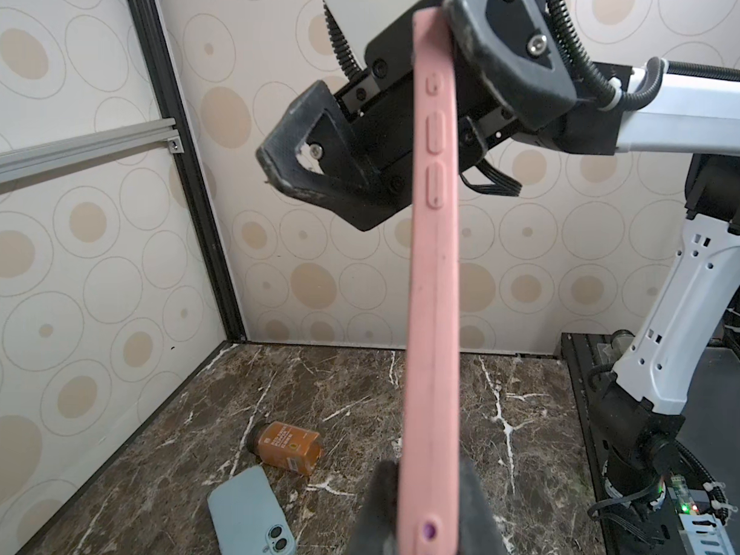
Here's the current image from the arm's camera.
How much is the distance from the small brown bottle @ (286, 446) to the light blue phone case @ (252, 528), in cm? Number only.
9.5
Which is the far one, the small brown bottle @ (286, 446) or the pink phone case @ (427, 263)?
small brown bottle
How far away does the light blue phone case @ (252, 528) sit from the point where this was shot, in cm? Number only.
50.4
